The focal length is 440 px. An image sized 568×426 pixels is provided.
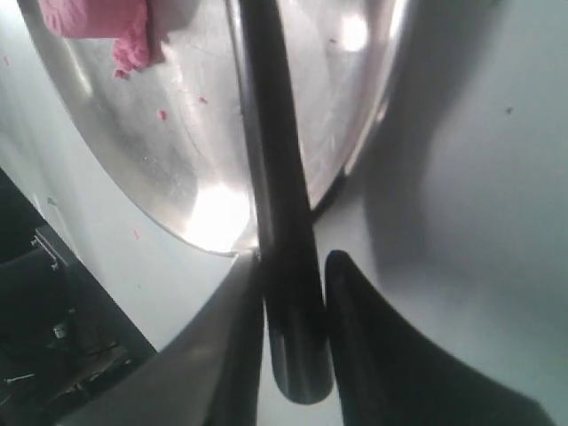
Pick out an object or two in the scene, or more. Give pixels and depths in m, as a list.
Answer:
- dough [93, 19]: 0.170 m
- handle [289, 267]: 0.102 m

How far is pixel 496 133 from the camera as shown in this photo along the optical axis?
0.09m

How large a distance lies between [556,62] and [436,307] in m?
0.07

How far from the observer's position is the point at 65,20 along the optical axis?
17.7cm

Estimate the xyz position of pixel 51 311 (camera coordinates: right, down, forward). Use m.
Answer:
(-0.265, 0.134, 0.506)

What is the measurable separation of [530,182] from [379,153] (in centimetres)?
3.8

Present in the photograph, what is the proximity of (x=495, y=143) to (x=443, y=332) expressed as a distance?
0.06 meters

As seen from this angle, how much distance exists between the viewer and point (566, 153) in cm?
8.5

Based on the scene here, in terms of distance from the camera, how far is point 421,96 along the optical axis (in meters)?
0.10

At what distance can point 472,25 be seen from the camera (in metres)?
0.09

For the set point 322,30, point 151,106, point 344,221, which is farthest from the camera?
point 151,106

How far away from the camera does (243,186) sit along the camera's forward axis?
0.566ft

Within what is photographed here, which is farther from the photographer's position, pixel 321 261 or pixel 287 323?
pixel 321 261

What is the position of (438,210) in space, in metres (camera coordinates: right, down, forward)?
(0.040, 0.004, 0.112)

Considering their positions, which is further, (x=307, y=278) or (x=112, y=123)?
(x=112, y=123)

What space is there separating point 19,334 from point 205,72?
47.1cm

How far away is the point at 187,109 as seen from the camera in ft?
0.61

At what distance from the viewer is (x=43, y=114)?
0.38m
